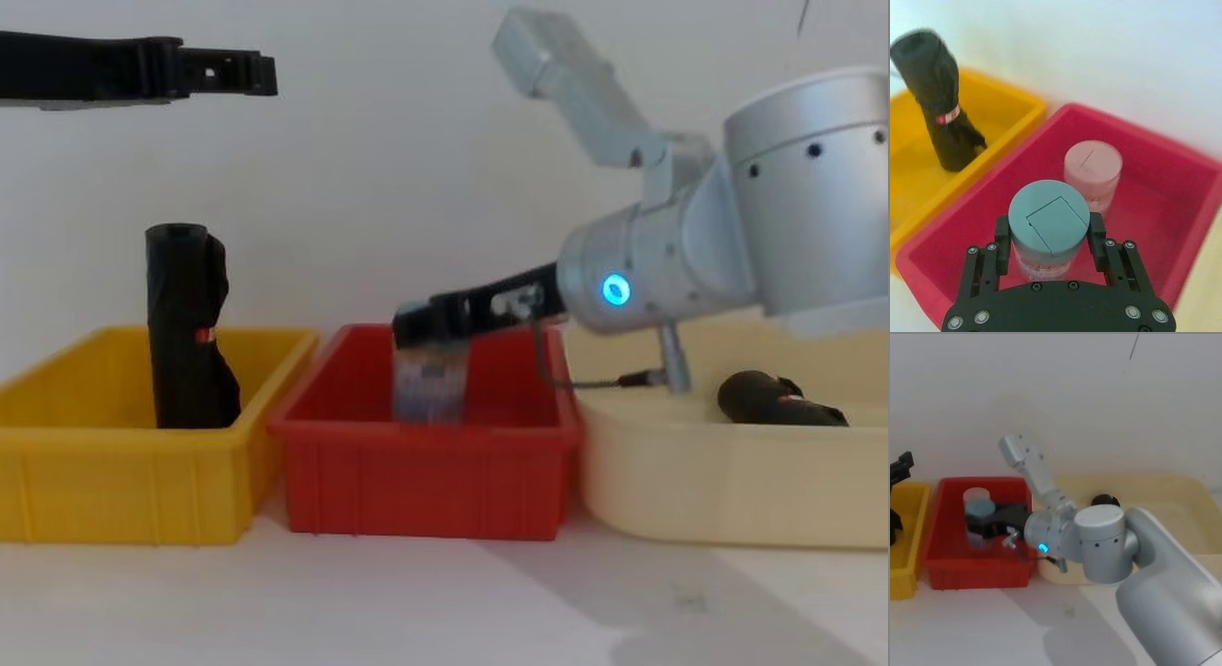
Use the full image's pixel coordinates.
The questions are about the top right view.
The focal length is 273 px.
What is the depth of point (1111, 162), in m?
0.23
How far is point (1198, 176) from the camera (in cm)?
25.5
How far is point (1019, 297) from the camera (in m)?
0.10
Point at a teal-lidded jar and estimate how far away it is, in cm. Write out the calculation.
Pixel: (1049, 221)
Edge pixels: (1009, 228), (1088, 228)
Span in the image = 1088 - 1009 = 79 px
Physical span: about 4.4 cm
Depth = focal length * physical span / span in the image = 273 * 4.4 / 79 = 15.2 cm
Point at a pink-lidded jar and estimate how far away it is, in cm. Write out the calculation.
Pixel: (1092, 173)
Edge pixels: (1063, 165), (1117, 183)
Span in the image = sqrt((1117 - 1063)^2 + (183 - 165)^2) = 57 px
Physical span: about 4.9 cm
Depth = focal length * physical span / span in the image = 273 * 4.9 / 57 = 23.5 cm
